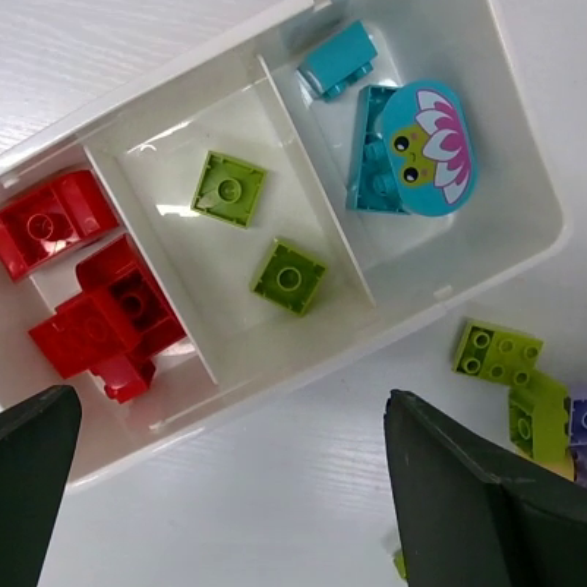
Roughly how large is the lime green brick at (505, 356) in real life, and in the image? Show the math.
Actual size ≈ 4.8 cm
Edge pixels: (460, 344), (534, 364)
Apparent size = sqrt((534 - 460)^2 + (364 - 344)^2) = 77 px
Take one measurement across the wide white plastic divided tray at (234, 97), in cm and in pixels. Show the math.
Actual size ≈ 14.0 cm
Edge pixels: (160, 70), (320, 373)
Apparent size = sqrt((320 - 160)^2 + (373 - 70)^2) = 343 px
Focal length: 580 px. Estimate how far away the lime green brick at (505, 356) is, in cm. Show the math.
Depth = focal length * actual size / apparent size = 580 * 4.8 / 77 = 36.2 cm
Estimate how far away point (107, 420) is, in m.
0.308
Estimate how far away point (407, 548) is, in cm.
12.4
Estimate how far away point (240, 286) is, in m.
0.333
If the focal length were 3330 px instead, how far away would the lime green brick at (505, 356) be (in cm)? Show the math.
Depth = focal length * actual size / apparent size = 3330 * 4.8 / 77 = 207.6 cm
